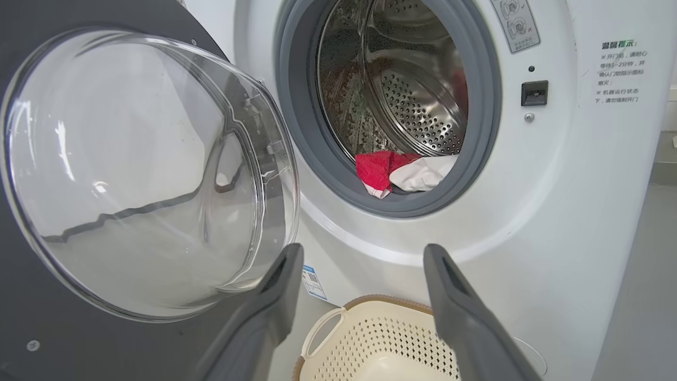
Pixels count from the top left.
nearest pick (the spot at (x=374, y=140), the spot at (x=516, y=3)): The spot at (x=516, y=3)
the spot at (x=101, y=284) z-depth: 0.217 m
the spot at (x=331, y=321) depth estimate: 0.528 m
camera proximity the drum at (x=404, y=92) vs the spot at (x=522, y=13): The spot at (x=522, y=13)
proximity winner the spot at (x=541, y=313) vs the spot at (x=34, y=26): The spot at (x=34, y=26)
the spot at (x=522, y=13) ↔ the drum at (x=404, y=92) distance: 0.480 m
